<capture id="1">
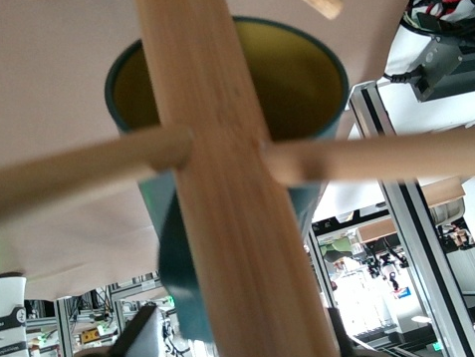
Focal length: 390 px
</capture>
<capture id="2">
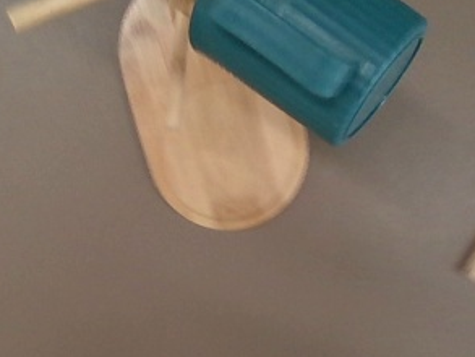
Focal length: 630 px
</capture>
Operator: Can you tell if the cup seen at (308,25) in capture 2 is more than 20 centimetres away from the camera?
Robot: Yes.
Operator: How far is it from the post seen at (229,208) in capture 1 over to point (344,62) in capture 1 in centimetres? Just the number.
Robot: 50.7
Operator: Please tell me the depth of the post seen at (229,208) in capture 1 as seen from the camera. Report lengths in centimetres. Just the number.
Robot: 8.1
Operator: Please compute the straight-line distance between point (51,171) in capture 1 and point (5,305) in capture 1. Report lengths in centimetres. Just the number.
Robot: 124.5
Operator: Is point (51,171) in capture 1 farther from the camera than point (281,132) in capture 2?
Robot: No.
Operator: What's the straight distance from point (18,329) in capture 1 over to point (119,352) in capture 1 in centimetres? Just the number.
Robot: 118.1
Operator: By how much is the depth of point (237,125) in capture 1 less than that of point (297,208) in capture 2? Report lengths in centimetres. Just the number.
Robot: 48.8
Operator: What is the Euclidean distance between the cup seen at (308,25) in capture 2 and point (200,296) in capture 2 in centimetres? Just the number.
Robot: 34.8
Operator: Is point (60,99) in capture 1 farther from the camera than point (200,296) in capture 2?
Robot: No.
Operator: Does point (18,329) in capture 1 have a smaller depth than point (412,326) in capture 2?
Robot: No.
